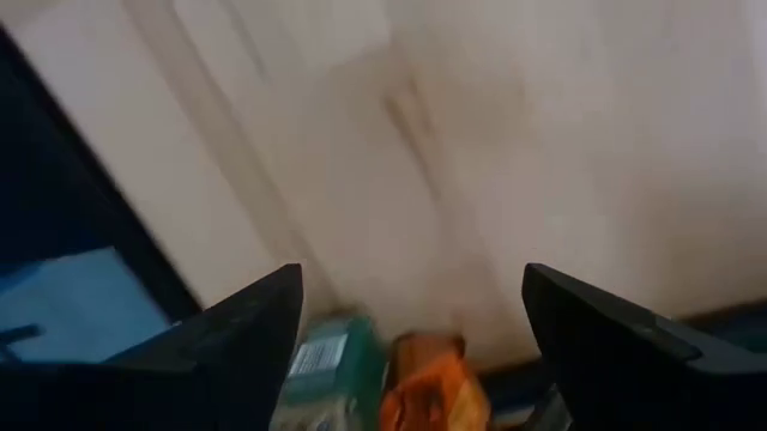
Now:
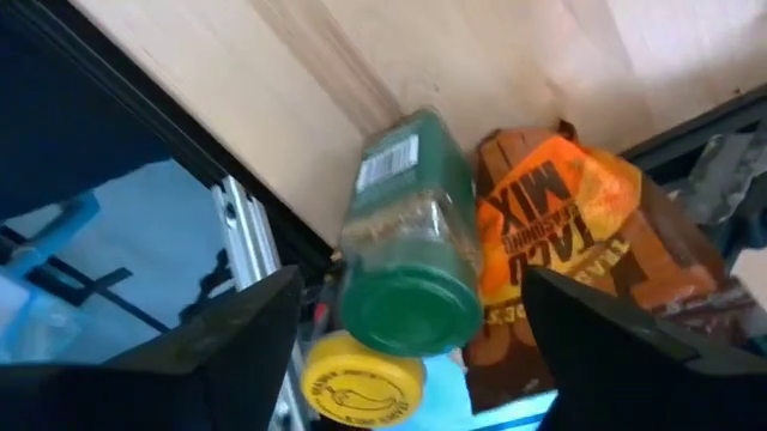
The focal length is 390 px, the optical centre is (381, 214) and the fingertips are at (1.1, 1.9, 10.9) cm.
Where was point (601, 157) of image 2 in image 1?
[472, 385]
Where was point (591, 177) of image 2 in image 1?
[460, 399]
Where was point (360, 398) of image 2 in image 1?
out of view
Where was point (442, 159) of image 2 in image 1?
[359, 364]
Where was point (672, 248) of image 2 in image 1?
out of view
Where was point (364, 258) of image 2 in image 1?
out of view
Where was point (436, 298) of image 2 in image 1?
out of view
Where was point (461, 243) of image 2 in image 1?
out of view
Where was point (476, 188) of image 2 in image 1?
[385, 380]
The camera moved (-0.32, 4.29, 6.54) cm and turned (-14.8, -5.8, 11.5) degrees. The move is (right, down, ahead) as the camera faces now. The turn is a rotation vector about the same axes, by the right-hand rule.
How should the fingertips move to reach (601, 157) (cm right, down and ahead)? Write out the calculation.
Match in image 1: (472, 385)
Lens distortion: small
Corrected for the turn = (472, 385) rotated by (14.8, 5.8, -11.5) degrees = (528, 255)
Shift in y = 255 − 157 = 98 px
Pixels from centre = 255 − 214 = 41 px
Depth = (focal length × move down − pixels from centre × move ahead) ÷ shift = (390 × 4.29 − 41 × 6.54) ÷ 98 = (1673.1 − 268.14) ÷ 98 = 1404.96 ÷ 98 = 14.3 cm
Right of the camera = (x − centre x) × depth ÷ focal length = (601 − 381) × 14.3 ÷ 390 = 8.1 cm
Down from the camera = (y − centre y) × depth ÷ focal length = (157 − 214) × 14.3 ÷ 390 = -2.1 cm
Offset = (right, down, depth) − fingertips = (8.1, -2.1, 14.3) − (1.1, 1.9, 10.9) = (7.0, -4.0, 3.4) cm
If I closed now, would that point be between the fingertips? no
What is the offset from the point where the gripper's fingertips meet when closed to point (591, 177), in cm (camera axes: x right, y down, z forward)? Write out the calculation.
Match in image 1: (460, 399)
Lens distortion: small
Corrected for the turn = (460, 399) rotated by (14.8, 5.8, -11.5) degrees = (518, 269)
Shift in y = 269 − 177 = 92 px
Pixels from centre = 269 − 214 = 55 px
Depth = (focal length × move down − pixels from centre × move ahead) ÷ shift = (390 × 4.29 − 55 × 6.54) ÷ 92 = (1673.1 − 359.7) ÷ 92 = 1313.4 ÷ 92 = 14.3 cm
Right of the camera = (x − centre x) × depth ÷ focal length = (591 − 381) × 14.3 ÷ 390 = 7.7 cm
Down from the camera = (y − centre y) × depth ÷ focal length = (177 − 214) × 14.3 ÷ 390 = -1.4 cm
Offset = (right, down, depth) − fingertips = (7.7, -1.4, 14.3) − (1.1, 1.9, 10.9) = (6.6, -3.3, 3.4) cm
If I closed now, would that point be between the fingertips? no
